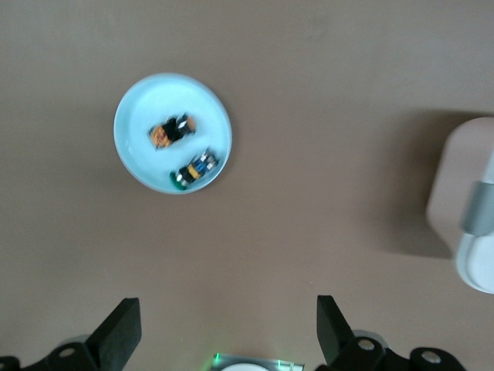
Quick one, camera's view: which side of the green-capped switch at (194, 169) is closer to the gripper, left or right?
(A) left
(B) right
B
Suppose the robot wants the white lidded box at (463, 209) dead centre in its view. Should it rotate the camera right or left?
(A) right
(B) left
A
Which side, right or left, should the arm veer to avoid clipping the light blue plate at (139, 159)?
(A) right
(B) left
A
